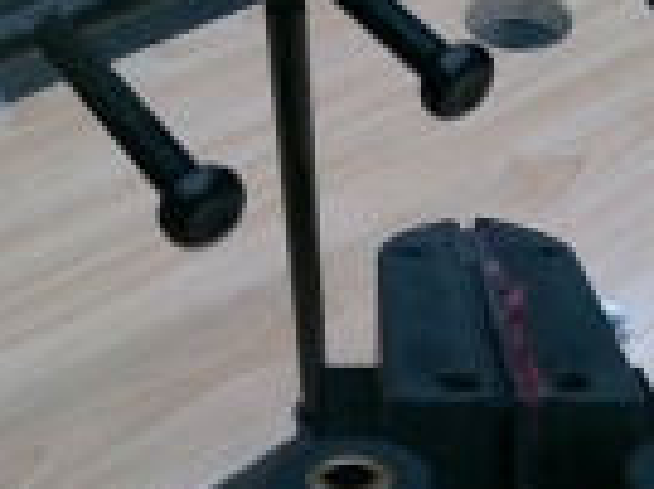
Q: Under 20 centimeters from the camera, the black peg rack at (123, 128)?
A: Yes
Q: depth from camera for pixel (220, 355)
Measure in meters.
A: 0.358 meters, roughly.
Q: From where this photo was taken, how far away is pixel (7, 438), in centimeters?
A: About 33.9 centimeters.
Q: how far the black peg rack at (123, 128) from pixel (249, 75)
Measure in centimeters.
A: Around 32.1 centimeters, point to point.
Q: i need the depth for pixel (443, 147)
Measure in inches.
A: Roughly 16.7 inches.
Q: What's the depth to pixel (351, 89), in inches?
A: Its depth is about 17.8 inches.
